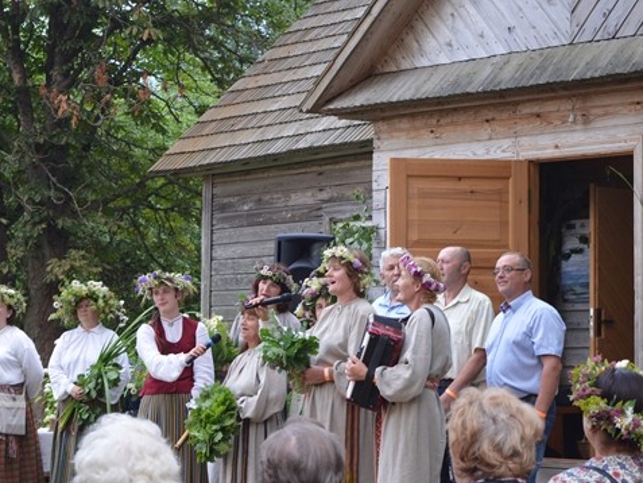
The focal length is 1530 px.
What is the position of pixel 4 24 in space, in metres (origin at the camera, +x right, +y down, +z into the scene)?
(-4.17, -2.85, 20.06)

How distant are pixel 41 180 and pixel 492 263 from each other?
31.3 ft

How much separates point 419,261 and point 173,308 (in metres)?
3.06

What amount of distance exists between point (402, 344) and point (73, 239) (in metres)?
12.4

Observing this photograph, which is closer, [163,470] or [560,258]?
[163,470]

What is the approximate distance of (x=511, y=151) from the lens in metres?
12.0

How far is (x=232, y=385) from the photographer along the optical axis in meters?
10.1

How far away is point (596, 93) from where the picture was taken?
11.4 m

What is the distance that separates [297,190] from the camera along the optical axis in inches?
639

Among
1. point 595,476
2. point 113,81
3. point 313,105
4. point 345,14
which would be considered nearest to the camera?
point 595,476

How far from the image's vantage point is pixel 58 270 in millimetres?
19501

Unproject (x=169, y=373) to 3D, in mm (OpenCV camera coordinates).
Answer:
(-1146, 990, 11520)

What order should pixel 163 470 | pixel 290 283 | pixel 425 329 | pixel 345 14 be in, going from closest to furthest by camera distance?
pixel 163 470, pixel 425 329, pixel 290 283, pixel 345 14

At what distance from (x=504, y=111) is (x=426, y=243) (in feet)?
3.98

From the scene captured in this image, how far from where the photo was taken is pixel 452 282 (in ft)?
32.8

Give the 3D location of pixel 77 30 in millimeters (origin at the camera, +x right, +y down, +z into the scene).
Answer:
(-3319, -2872, 20758)

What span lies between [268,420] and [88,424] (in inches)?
130

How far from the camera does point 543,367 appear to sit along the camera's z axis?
916 cm

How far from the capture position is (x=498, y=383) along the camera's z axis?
927cm

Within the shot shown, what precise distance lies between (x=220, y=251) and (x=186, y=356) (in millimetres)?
5689

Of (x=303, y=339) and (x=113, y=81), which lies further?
(x=113, y=81)

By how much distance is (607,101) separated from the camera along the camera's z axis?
11.4 m

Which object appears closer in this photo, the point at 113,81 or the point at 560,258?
the point at 560,258
